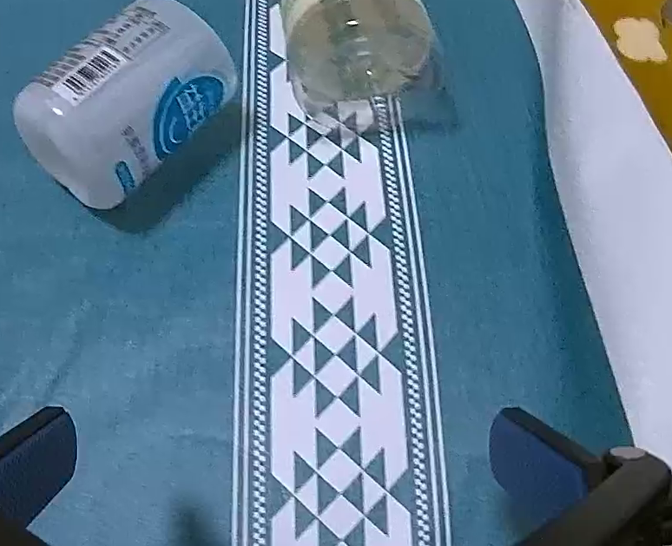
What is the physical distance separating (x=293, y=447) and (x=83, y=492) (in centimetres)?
7.4

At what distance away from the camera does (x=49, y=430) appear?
112 millimetres

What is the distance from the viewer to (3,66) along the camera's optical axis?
30.1 cm

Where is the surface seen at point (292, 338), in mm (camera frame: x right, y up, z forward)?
(-15, -23, 229)

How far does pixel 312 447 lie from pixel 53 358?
102mm

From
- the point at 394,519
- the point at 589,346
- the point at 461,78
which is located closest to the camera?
the point at 394,519

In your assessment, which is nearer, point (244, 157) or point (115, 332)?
point (115, 332)

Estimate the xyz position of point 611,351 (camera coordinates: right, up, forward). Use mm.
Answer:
(83, -23, 181)

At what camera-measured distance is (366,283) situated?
0.239 metres

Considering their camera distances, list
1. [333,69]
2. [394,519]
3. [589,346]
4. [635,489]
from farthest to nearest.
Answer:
[333,69], [589,346], [394,519], [635,489]

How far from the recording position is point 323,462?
8.16 inches

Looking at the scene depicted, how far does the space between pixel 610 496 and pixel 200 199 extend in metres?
0.209

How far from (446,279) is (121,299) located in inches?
4.81

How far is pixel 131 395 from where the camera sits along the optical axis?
0.218 m

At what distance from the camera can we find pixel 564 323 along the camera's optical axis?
228 millimetres

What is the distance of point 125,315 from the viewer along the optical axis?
233 millimetres

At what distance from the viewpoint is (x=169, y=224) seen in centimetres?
25.1

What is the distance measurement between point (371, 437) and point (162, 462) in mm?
71

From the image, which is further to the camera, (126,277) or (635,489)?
(126,277)

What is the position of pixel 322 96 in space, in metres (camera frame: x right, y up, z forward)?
(-0.005, 0.075, 0.268)

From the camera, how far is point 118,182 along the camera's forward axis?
22.7cm

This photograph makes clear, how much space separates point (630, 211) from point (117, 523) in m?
0.197

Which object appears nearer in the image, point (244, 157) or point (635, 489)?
point (635, 489)
